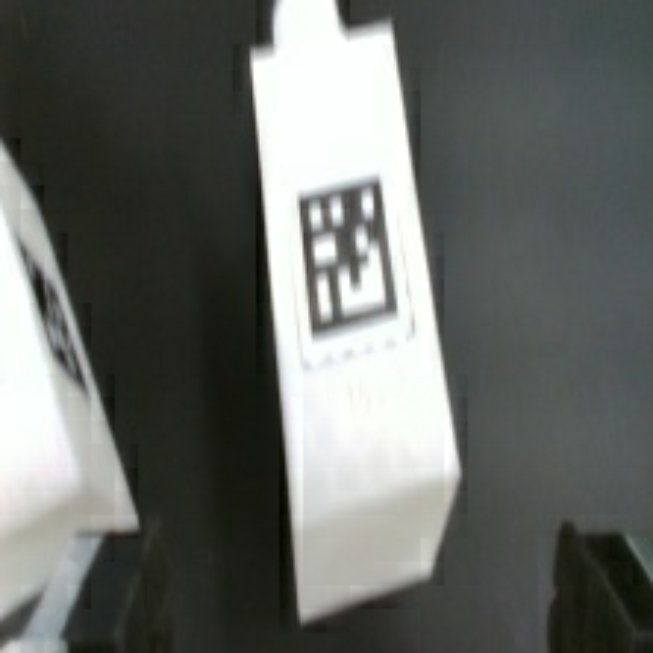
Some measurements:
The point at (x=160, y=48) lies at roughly 15.6 centimetres from the camera.
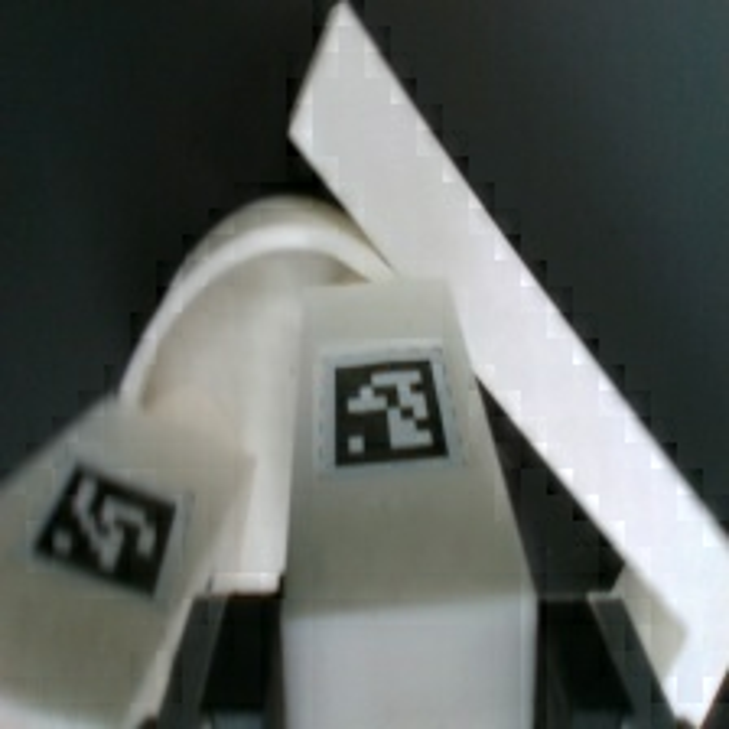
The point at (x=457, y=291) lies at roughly 13.1 centimetres from the camera.
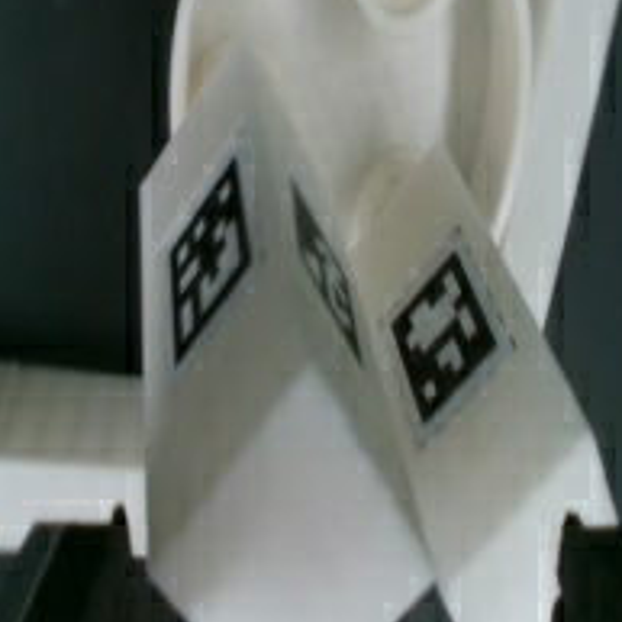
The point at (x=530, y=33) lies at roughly 14.7 centimetres from the camera.
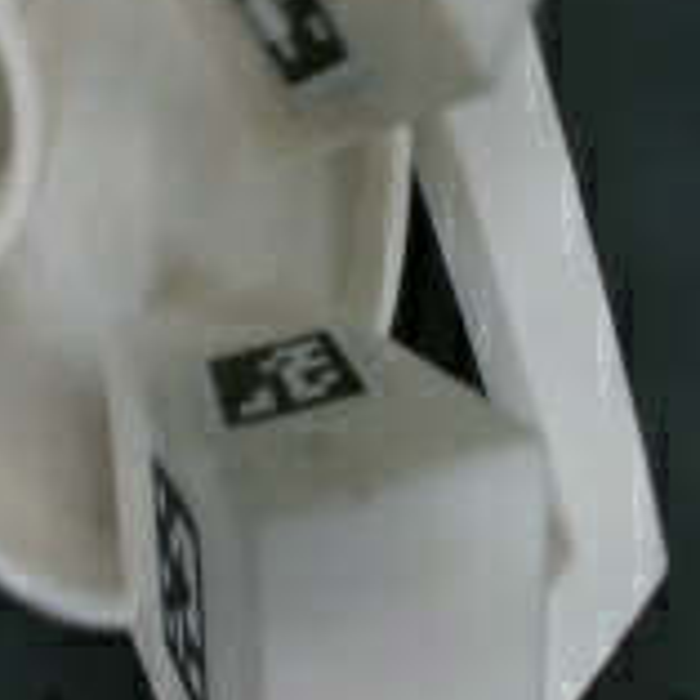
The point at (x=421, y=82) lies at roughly 8.4 centimetres from the camera.
